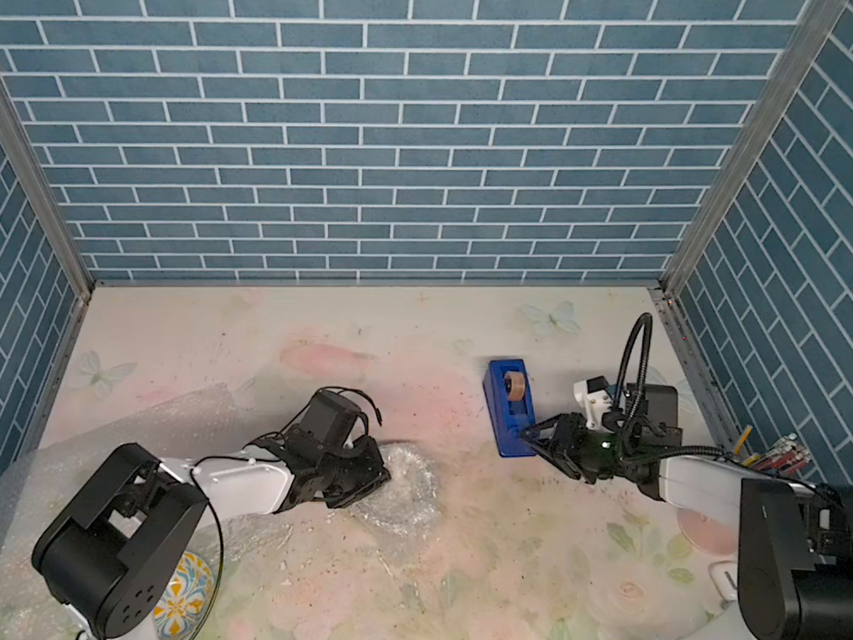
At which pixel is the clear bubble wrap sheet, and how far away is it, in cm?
(22, 628), 82.4 cm
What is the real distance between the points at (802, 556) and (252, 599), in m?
0.642
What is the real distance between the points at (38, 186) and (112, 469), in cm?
74.8
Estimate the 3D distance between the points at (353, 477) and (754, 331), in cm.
72.4
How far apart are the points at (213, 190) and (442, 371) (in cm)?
52.1
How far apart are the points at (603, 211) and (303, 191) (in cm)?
55.1
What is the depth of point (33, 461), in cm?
98.2
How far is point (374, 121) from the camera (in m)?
1.000
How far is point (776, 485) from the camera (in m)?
0.510
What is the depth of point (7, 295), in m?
1.003
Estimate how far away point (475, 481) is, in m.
0.972
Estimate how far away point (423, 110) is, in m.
0.984
